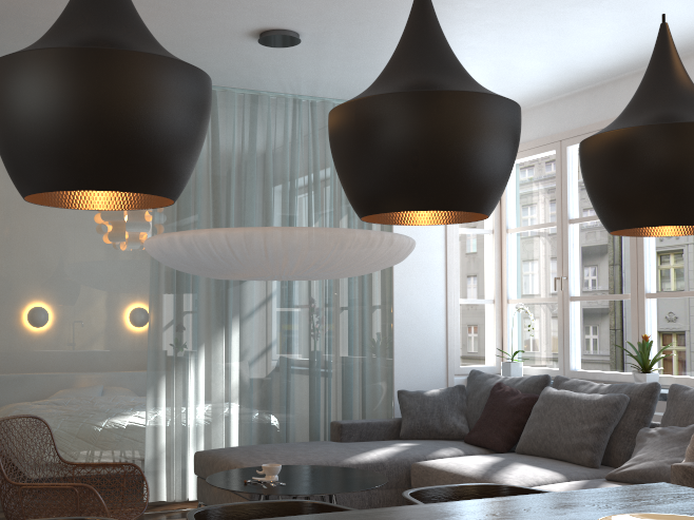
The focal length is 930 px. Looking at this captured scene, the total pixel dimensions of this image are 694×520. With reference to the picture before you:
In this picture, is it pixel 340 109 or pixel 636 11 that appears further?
pixel 636 11

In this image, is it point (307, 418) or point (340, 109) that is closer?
point (340, 109)

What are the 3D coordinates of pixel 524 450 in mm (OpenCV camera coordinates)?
(1022, 1103, 5429)

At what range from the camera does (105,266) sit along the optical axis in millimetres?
5785

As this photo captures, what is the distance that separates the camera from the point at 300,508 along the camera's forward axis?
2709 mm

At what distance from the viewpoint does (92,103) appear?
4.98ft

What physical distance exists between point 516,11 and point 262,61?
1.60 m

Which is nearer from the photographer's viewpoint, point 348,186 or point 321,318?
point 348,186

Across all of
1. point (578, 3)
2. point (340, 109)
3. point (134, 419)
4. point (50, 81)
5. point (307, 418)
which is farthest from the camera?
point (307, 418)

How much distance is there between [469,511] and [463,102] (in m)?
1.22

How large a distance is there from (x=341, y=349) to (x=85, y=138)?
506 centimetres

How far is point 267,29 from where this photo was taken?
16.6 feet

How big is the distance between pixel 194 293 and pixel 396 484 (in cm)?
181

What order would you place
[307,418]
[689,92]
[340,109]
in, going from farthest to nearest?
1. [307,418]
2. [689,92]
3. [340,109]

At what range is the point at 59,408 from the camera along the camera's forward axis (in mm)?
5593

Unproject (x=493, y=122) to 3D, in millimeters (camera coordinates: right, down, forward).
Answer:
(287, -270, 1872)

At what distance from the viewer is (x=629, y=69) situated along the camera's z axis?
5994 millimetres

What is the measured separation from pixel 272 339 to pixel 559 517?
3.95 metres

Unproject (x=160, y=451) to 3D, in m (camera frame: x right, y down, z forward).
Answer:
(-1.19, 1.23, 5.87)

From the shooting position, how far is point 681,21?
509 cm

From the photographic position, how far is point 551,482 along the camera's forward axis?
465cm

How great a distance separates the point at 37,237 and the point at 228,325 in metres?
1.35

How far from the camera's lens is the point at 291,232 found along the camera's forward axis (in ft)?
14.3
